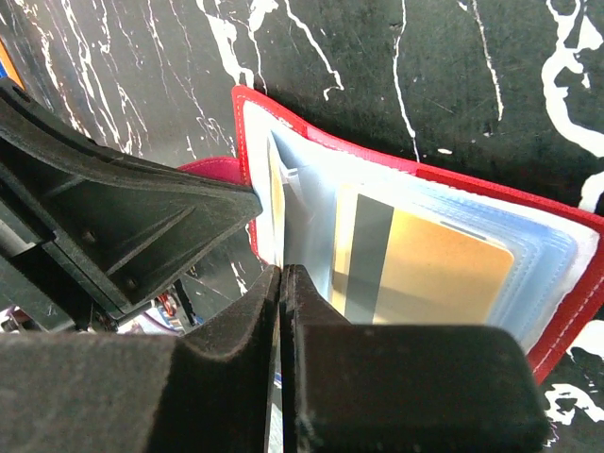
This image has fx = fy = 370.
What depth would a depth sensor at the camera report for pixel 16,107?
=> ~14 cm
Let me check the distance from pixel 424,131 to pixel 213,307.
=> ~29 cm
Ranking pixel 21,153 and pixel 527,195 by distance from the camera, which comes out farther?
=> pixel 21,153
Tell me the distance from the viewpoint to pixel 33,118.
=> ~14 cm
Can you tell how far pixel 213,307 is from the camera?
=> ~36 cm
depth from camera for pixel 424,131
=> ~12 cm
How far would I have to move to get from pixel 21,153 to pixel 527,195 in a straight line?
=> ~17 cm
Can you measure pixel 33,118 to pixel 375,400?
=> ~17 cm
